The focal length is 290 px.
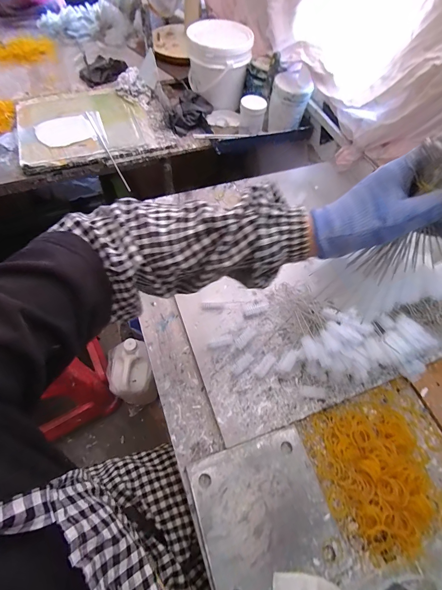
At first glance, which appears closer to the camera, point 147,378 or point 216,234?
point 216,234

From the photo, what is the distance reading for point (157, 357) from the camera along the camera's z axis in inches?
21.42

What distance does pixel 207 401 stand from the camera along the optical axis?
1.676 ft

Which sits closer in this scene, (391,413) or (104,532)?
(104,532)

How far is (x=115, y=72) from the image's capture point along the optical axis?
1.06m

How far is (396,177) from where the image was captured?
0.25 meters

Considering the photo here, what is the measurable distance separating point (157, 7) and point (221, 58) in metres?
0.60

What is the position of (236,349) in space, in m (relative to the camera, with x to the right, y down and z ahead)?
(0.029, 0.103, 0.540)

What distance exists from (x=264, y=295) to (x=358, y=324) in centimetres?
18.8

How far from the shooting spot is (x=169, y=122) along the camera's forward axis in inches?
36.47

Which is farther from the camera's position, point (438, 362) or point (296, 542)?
point (438, 362)

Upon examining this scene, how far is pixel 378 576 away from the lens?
1.319 feet

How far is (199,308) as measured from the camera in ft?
1.93

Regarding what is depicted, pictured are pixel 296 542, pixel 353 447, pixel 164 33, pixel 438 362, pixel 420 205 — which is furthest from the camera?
pixel 164 33

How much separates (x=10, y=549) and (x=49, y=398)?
785 millimetres

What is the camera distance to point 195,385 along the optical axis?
523mm

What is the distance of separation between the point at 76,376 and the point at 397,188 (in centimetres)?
91.0

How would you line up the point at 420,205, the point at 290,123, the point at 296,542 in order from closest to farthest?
the point at 420,205
the point at 296,542
the point at 290,123

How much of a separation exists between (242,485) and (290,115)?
960 millimetres

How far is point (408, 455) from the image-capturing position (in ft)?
1.54

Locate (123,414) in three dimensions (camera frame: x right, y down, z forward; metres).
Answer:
(-0.390, 0.480, 1.147)

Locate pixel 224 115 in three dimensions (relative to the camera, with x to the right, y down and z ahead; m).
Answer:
(0.011, -0.608, 0.968)

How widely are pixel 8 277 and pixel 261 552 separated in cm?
47.4
